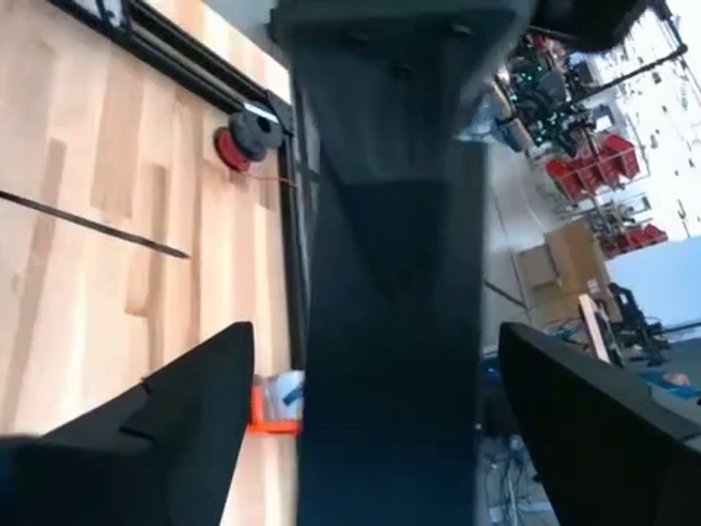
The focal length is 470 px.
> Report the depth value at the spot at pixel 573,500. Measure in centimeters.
Its depth is about 8.0cm.
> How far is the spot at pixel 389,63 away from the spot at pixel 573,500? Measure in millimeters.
It's about 111mm.
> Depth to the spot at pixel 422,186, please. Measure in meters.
Estimated at 0.132m.
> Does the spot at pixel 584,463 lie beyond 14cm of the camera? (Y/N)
N
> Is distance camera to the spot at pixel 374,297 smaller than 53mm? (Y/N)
N
